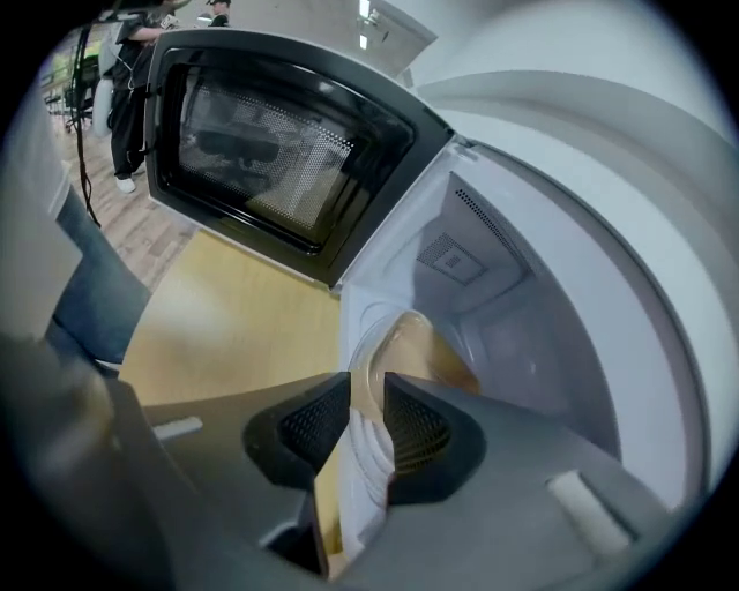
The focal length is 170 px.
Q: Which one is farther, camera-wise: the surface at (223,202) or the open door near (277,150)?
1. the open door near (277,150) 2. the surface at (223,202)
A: 2.
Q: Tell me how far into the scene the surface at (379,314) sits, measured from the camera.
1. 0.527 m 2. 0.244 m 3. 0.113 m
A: 2.
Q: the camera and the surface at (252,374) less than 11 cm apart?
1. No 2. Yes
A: 1.
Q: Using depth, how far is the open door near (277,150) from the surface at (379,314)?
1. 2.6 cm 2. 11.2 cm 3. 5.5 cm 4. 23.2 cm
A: 4.
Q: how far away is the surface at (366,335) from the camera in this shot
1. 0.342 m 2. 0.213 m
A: 2.
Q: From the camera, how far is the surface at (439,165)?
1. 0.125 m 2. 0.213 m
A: 1.
